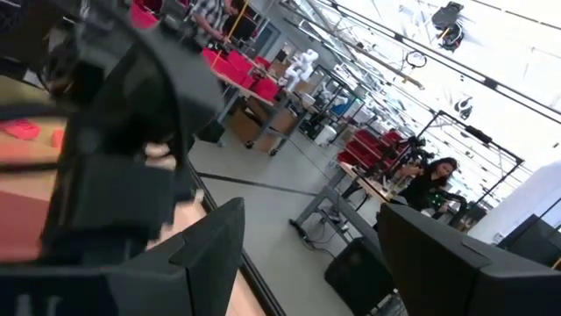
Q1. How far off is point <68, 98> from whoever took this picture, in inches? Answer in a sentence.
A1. Relative to the camera, point <68, 98> sits at a depth of 8.5 in.

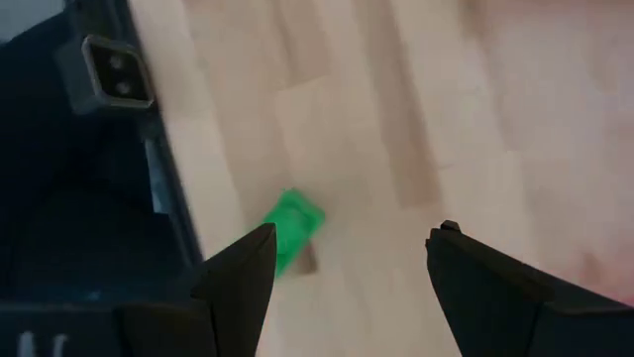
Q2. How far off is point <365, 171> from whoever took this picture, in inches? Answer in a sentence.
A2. Relative to the camera, point <365, 171> sits at a depth of 8.5 in.

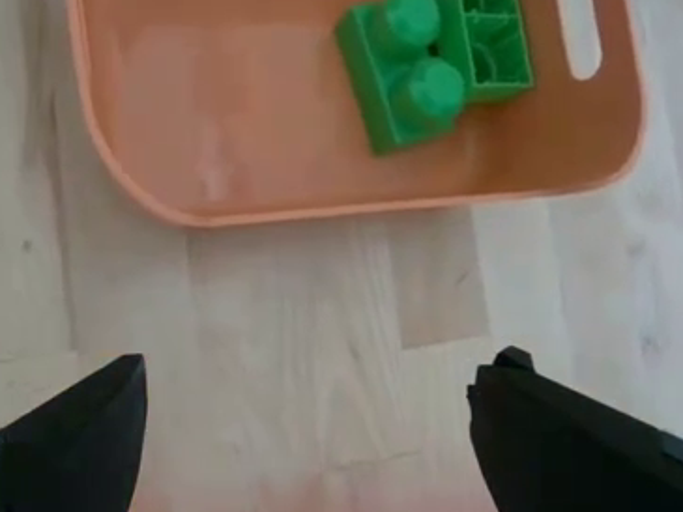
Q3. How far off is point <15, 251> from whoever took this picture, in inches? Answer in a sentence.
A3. Relative to the camera, point <15, 251> sits at a depth of 8.2 in.

